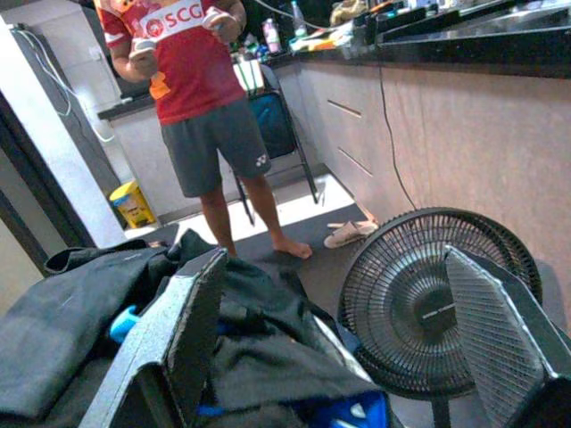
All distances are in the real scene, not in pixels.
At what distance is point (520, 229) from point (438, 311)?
23.8 cm

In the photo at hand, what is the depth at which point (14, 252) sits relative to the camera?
86.8 cm

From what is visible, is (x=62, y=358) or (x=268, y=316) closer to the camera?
(x=62, y=358)

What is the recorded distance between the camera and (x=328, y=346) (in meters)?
0.325

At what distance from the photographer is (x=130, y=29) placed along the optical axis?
3.845 ft

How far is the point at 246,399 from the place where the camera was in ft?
0.728

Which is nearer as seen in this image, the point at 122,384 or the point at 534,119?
the point at 122,384

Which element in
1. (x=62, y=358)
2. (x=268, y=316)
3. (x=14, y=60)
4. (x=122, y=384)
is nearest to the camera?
(x=122, y=384)

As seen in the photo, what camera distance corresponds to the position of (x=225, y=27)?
113.0 cm

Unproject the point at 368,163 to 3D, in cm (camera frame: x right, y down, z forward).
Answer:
(30.6, -19.2, 140.5)

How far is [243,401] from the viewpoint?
22.1cm

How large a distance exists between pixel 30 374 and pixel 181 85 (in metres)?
1.152

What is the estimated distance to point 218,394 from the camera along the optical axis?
0.734ft

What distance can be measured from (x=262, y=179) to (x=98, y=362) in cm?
126.8

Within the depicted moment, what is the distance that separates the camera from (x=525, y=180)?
2.007ft

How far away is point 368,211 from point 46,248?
1.195 metres

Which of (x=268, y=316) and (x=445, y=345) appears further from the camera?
(x=445, y=345)

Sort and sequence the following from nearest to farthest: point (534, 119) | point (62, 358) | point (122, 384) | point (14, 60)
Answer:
point (122, 384)
point (62, 358)
point (534, 119)
point (14, 60)

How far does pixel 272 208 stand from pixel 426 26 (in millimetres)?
851

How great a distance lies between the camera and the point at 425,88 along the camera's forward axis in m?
0.848

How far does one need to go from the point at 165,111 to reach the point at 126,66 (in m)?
0.182

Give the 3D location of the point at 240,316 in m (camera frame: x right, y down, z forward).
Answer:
(-0.036, 0.075, 0.267)

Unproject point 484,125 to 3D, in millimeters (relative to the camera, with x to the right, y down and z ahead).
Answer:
(360, -163, 674)
